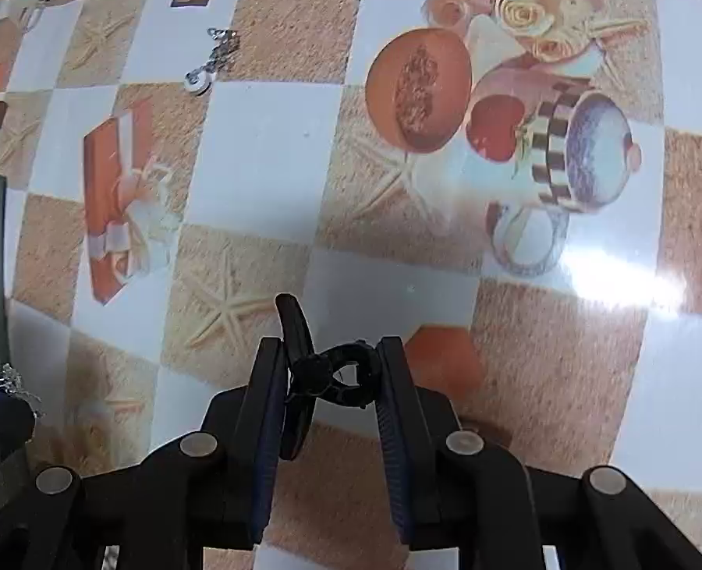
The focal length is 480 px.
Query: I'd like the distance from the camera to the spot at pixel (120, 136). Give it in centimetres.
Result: Estimated at 21.4 cm.
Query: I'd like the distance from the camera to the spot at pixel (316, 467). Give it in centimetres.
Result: Estimated at 18.2 cm.
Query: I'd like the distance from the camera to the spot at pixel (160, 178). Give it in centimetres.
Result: Estimated at 20.6 cm.
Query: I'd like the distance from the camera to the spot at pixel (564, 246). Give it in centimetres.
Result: Estimated at 15.6 cm.
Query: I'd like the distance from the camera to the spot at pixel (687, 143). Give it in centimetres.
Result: Estimated at 14.1 cm.
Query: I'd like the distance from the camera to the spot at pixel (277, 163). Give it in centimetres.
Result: Estimated at 18.8 cm.
